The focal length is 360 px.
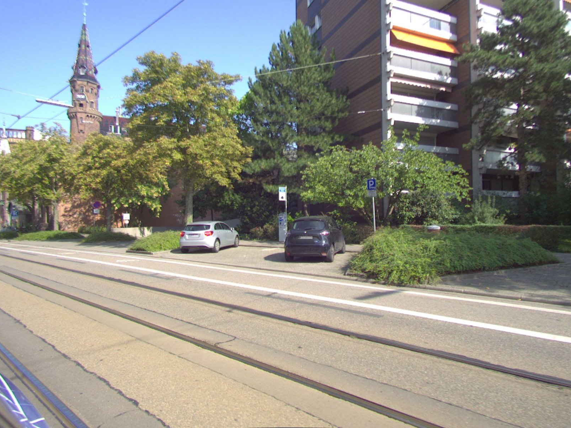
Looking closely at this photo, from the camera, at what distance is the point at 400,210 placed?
19.2m

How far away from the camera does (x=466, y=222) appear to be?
17751 millimetres

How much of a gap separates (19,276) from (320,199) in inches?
480

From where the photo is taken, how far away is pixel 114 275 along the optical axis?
10.4 meters

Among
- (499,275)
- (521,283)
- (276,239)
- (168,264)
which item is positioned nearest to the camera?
(521,283)

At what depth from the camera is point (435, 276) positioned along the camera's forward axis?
8008mm

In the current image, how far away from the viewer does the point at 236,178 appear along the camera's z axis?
21.4 metres

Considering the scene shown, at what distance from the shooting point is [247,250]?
706 inches

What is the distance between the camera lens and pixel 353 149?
68.1 ft

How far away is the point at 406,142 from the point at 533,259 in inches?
425

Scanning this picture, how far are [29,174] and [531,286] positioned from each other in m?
39.2

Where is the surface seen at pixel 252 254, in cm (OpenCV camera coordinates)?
(-144, 174, 1568)

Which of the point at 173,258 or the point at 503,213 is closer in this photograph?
the point at 173,258

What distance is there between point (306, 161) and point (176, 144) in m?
7.37

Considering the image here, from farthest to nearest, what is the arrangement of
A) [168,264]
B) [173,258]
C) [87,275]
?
[173,258] > [168,264] > [87,275]

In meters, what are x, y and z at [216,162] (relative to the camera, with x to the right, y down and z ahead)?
(-3.50, -2.51, 18.02)

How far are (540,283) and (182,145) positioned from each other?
638 inches

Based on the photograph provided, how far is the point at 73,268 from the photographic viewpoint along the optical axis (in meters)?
12.4

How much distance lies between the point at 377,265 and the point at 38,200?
4507cm

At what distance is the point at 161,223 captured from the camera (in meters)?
50.7

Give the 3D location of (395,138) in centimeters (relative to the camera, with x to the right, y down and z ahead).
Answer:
(579, -384, 1851)

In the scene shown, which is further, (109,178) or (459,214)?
(109,178)

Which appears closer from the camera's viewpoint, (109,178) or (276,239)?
(276,239)
